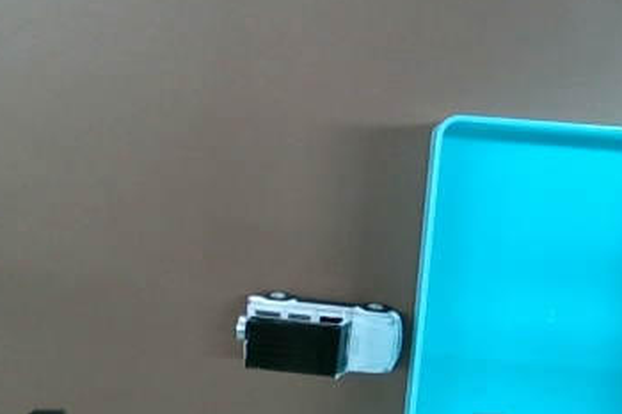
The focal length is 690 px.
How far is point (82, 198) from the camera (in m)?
0.56
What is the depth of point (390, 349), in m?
0.54
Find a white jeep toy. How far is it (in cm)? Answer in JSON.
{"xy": [320, 342], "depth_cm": 52.4}
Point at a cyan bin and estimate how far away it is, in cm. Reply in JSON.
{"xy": [601, 317], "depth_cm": 56.3}
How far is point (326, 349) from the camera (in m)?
0.53
